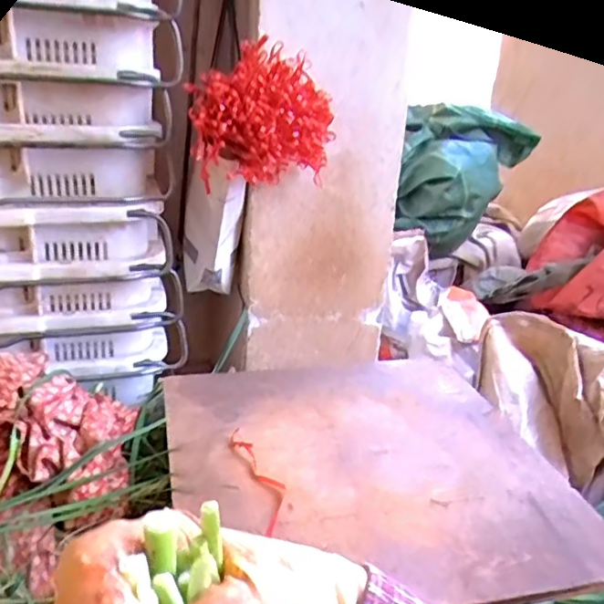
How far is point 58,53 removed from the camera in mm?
766

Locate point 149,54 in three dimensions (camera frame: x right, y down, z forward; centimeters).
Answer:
(-23.9, -38.8, 94.7)

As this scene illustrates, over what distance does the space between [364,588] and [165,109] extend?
2.386 ft

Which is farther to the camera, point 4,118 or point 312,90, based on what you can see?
point 312,90

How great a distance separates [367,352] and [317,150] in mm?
400

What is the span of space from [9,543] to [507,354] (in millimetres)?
838

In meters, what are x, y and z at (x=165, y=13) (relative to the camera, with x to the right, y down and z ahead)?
(-0.178, -0.376, 0.788)

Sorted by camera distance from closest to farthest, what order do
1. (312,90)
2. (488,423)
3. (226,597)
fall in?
1. (226,597)
2. (488,423)
3. (312,90)

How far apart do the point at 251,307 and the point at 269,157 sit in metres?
0.290

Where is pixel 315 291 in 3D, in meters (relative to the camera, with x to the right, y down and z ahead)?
(0.023, -0.018, 1.052)

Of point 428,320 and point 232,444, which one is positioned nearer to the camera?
point 232,444

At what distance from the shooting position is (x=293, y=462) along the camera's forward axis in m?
0.670

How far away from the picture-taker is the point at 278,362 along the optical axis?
1063mm

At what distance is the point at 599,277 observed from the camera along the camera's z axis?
50.99 inches

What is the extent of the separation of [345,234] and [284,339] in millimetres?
211

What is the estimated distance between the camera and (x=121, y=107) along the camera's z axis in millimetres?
815

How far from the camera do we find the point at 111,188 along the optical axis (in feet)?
2.764

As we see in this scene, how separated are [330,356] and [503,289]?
56.8cm

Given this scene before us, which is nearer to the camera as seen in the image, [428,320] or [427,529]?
[427,529]

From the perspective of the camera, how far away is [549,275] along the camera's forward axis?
4.629 feet

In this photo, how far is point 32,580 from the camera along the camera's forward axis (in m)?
0.619

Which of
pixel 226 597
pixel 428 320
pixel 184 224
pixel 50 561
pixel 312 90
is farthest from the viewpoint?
pixel 428 320

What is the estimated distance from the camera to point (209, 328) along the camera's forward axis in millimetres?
1346
